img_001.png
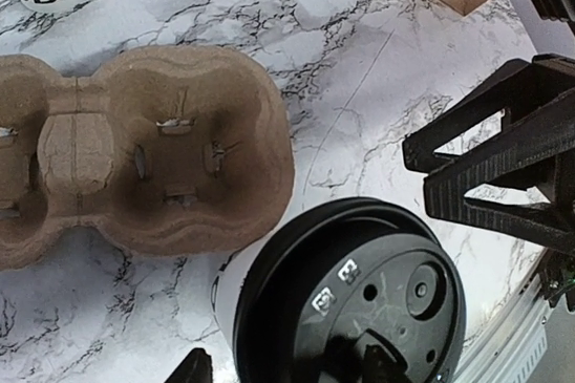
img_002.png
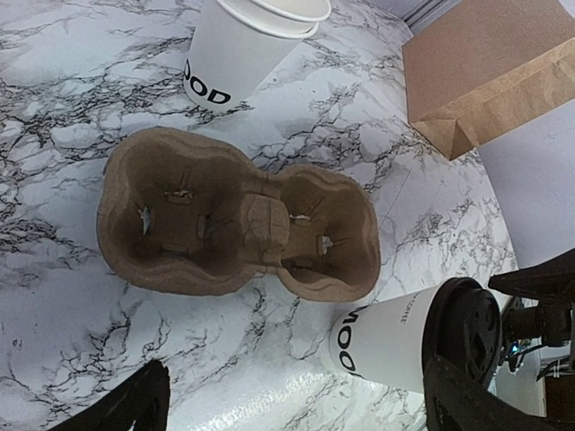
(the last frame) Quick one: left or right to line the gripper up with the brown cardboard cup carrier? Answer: left
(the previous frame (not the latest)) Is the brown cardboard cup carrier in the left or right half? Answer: left
